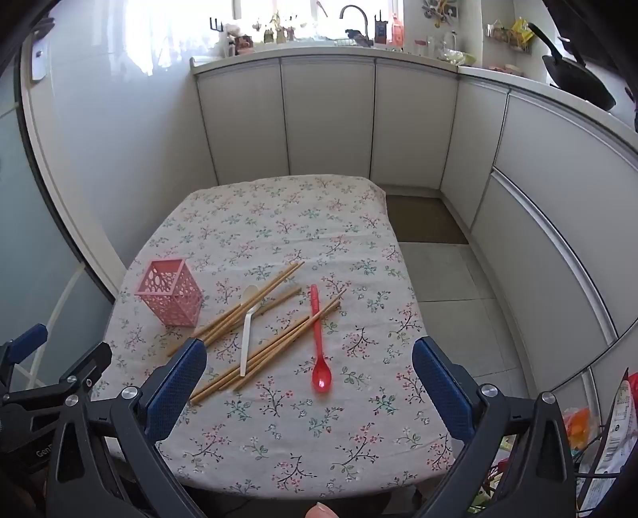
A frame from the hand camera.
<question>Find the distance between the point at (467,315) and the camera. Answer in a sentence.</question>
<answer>The point at (467,315) has a depth from the camera of 73.0 cm.</answer>
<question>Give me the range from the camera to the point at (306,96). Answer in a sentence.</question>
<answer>Relative to the camera, the point at (306,96) sits at a depth of 88.2 cm.</answer>
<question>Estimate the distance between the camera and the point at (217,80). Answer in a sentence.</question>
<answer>The camera's distance to the point at (217,80) comes out to 80.9 cm.</answer>
